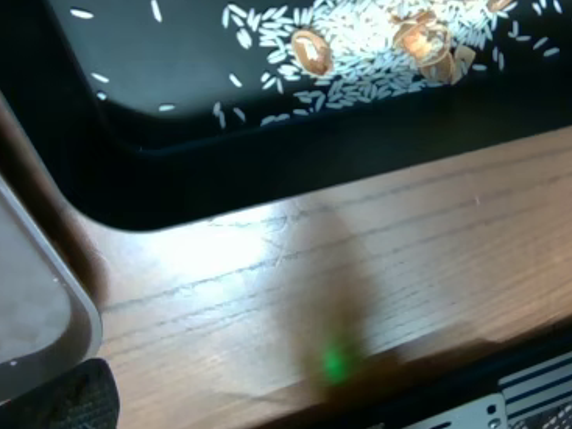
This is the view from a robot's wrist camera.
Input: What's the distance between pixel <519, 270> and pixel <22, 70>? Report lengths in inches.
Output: Just about 10.2 in.
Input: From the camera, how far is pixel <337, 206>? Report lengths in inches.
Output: Around 9.4 in.
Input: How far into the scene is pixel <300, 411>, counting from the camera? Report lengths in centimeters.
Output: 32.8 cm.
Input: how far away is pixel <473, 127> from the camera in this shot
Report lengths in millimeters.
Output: About 189 mm.
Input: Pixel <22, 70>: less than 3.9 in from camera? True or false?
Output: False
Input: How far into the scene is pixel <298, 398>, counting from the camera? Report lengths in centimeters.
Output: Maybe 32.0 cm.
